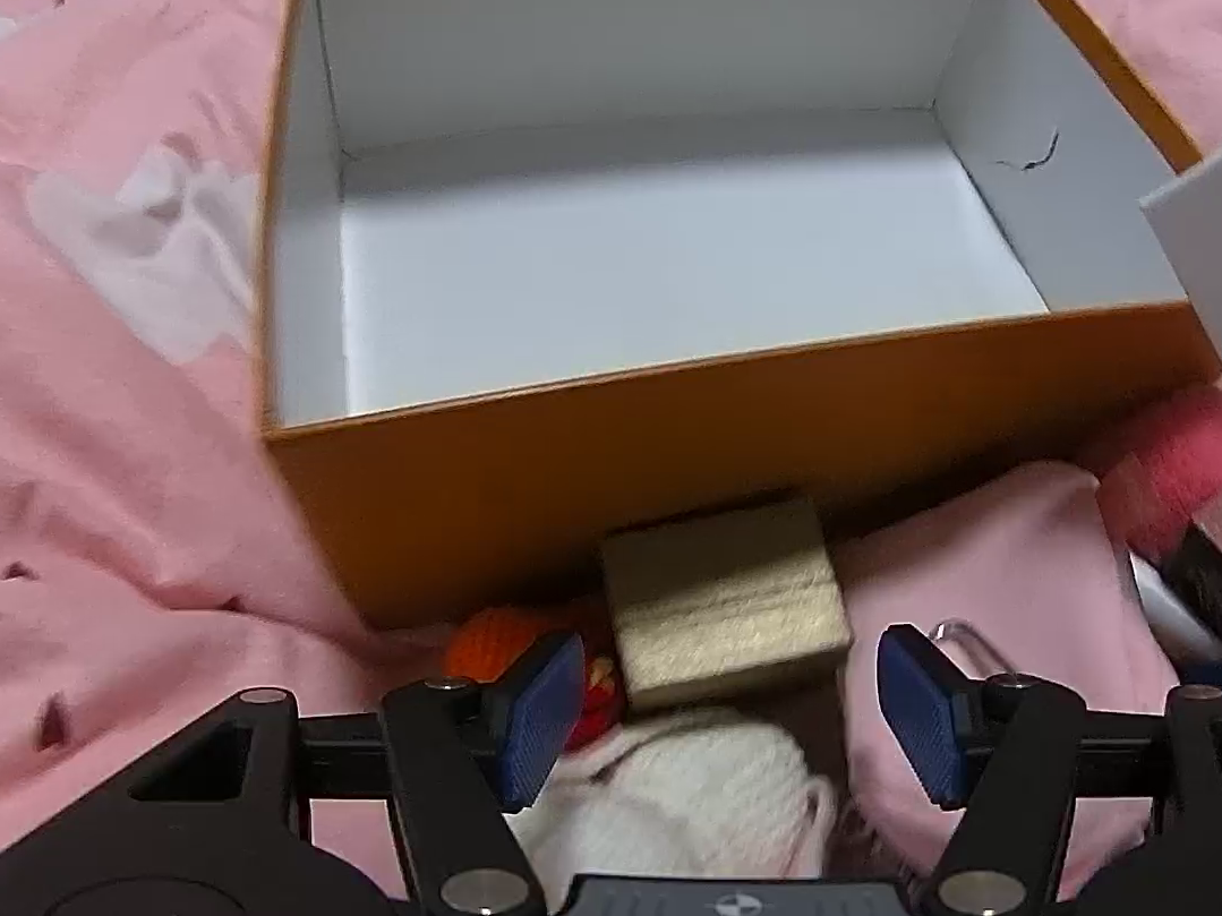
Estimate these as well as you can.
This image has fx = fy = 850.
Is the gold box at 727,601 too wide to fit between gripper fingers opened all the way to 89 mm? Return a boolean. false
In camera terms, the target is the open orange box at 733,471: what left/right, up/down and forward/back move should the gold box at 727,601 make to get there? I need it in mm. 1 mm right, then 33 mm up, then 6 mm back
